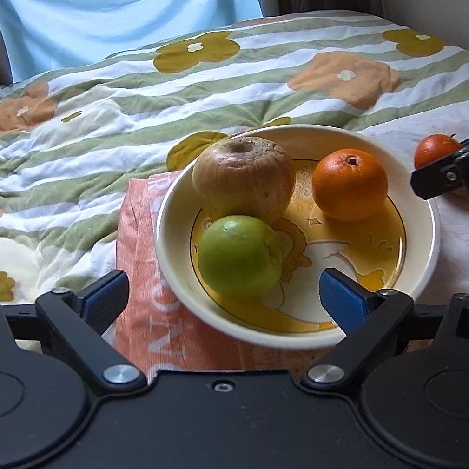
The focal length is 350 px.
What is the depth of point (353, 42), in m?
0.940
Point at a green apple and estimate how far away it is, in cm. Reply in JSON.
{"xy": [239, 257], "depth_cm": 19.5}
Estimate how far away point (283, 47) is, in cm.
93.8
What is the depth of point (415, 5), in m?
1.071
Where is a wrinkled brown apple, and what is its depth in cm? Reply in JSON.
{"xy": [243, 177], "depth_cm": 21.9}
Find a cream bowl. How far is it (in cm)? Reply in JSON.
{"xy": [424, 243], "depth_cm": 20.0}
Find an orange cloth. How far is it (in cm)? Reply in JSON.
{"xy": [143, 319], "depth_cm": 21.3}
